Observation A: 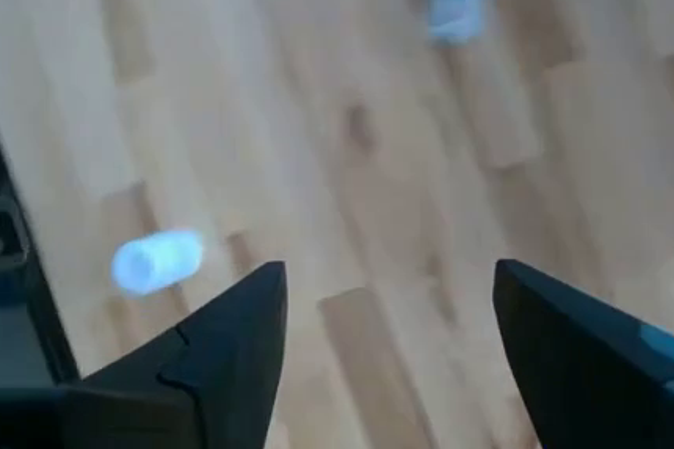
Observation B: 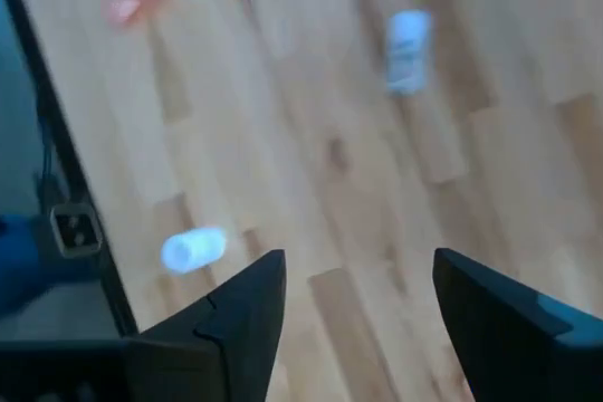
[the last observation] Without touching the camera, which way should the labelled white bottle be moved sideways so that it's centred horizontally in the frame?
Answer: right
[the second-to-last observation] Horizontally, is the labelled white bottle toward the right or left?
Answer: left
